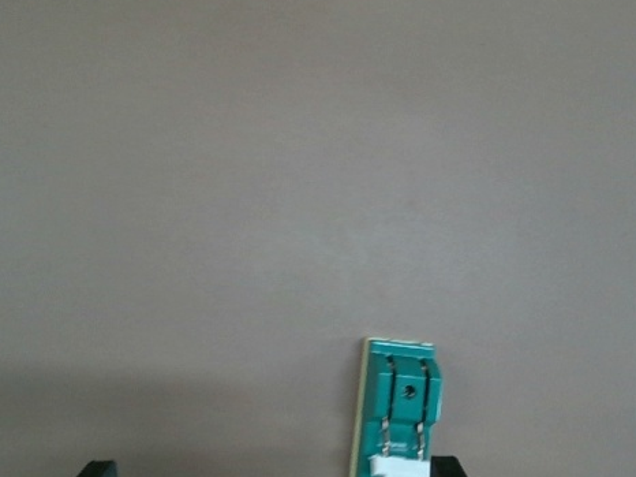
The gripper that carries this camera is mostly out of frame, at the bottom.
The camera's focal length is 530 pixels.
How far sideways must you move the gripper to be aligned with the load switch seen at [399, 432]? I need it in mm.
Answer:
right 66
How far back from the lens is the load switch seen at [399, 432]? I need it in mm. Digits only.
Answer:
330
